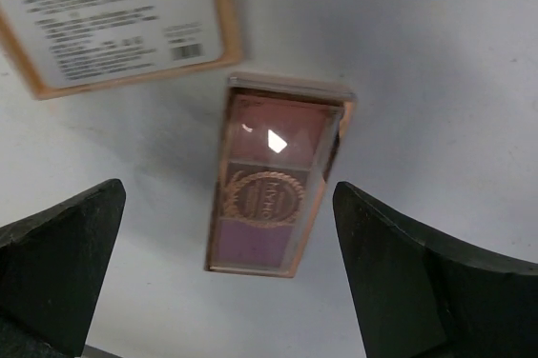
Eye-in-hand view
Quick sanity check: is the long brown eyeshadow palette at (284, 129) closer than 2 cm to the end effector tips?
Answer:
No
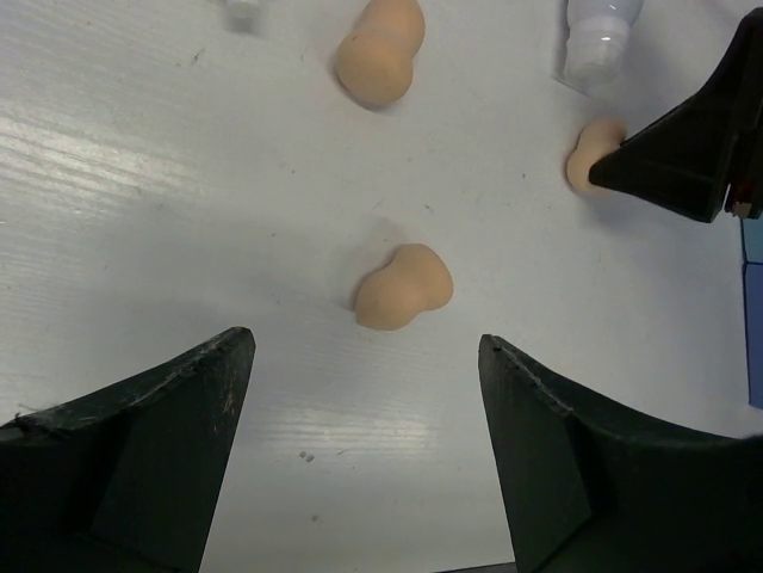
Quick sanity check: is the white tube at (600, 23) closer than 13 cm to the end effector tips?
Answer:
No
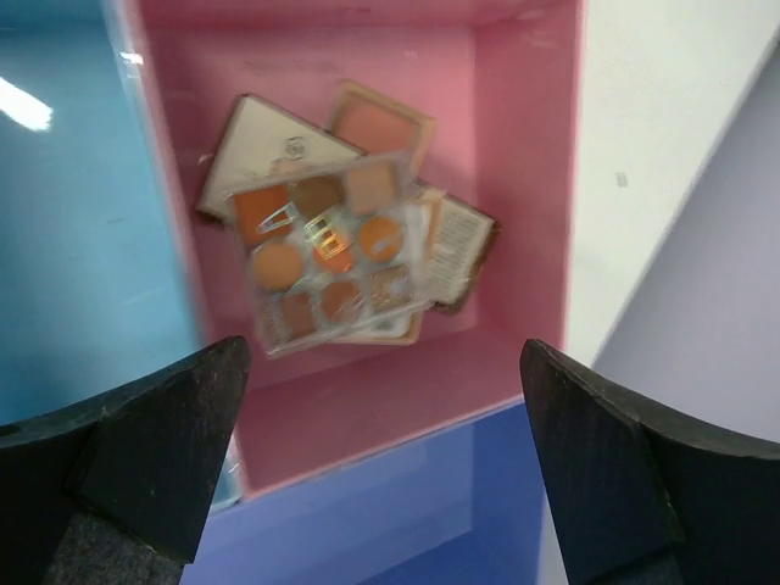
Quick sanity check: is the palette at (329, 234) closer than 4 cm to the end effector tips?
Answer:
No
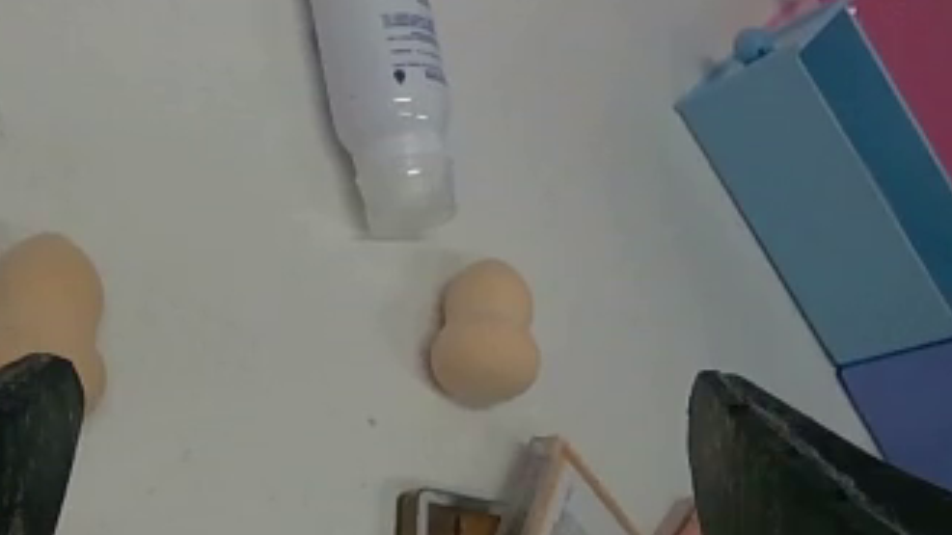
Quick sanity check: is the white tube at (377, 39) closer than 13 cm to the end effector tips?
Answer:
No
